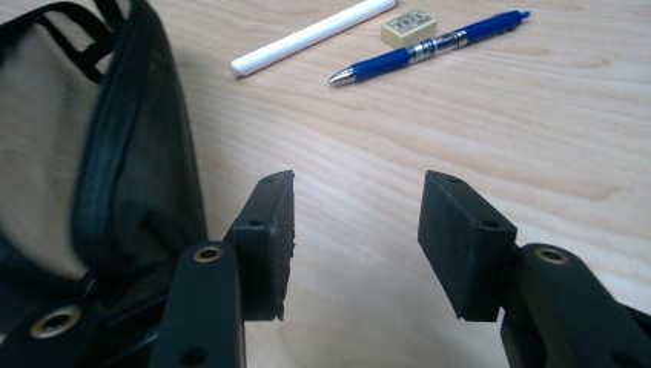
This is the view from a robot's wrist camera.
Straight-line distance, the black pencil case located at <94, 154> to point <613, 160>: 8.8 inches.
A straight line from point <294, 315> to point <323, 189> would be 2.5 inches long.
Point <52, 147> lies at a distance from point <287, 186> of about 8.5 inches.
